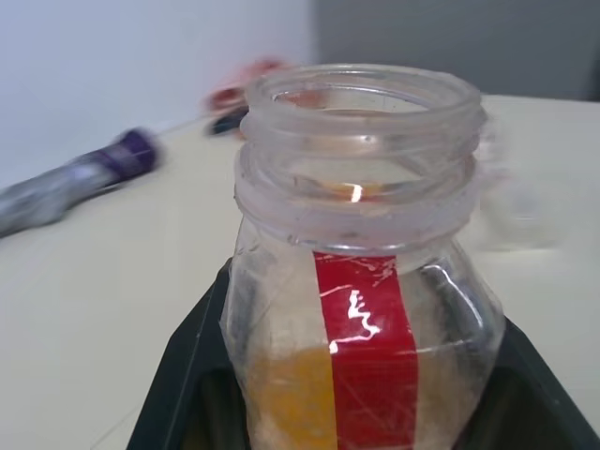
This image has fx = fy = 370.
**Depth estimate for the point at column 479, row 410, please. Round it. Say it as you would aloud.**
Seven centimetres.

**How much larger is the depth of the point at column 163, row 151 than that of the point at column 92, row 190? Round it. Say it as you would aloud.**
Ten centimetres.

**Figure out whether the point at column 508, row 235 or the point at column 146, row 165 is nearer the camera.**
The point at column 508, row 235.

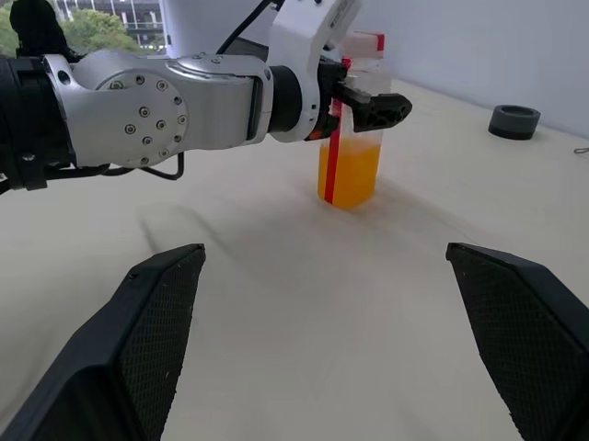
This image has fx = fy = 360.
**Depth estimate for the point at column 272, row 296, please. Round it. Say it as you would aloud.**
Twenty-seven centimetres.

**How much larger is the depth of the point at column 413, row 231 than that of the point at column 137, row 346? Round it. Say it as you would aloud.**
Twenty-eight centimetres.

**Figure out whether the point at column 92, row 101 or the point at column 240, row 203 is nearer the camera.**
The point at column 92, row 101.

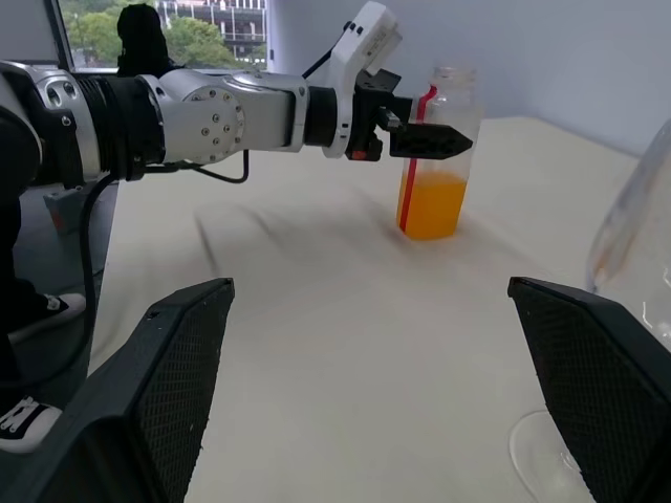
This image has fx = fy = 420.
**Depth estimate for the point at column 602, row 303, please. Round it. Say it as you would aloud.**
Eight centimetres.

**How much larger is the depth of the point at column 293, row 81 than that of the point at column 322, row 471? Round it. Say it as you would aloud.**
Twelve centimetres.

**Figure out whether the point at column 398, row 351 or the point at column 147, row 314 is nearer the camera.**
The point at column 147, row 314.

